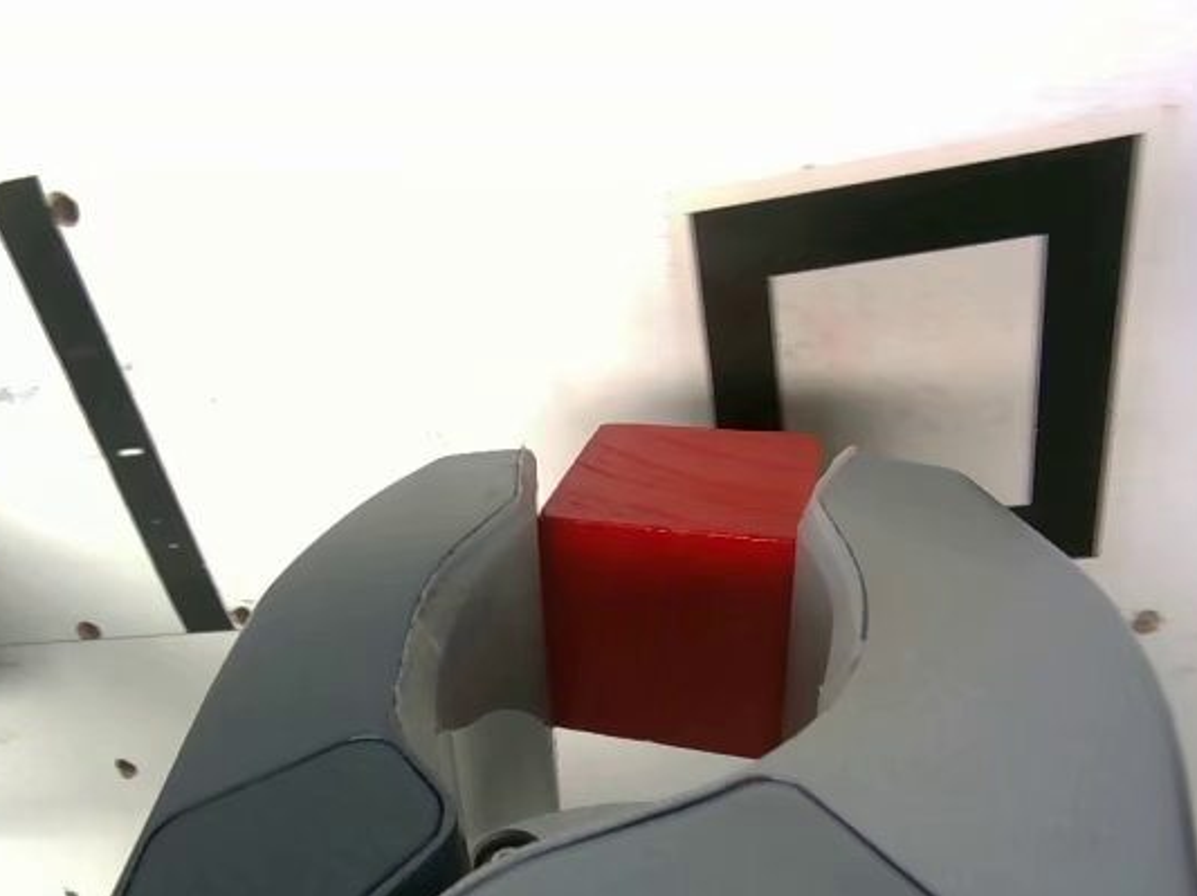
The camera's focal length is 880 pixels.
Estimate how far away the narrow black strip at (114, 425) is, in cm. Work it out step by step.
Actual size ≈ 14.8 cm
Endpoints: (7, 183), (204, 629)
Size in pixels = √((204 - 7)² + (629 - 183)²) = 488 px
Depth = focal length × actual size / size in pixels = 880 × 14.8 / 488 = 26.7 cm
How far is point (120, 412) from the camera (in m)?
0.27
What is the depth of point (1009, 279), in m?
0.21
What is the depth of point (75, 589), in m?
0.31
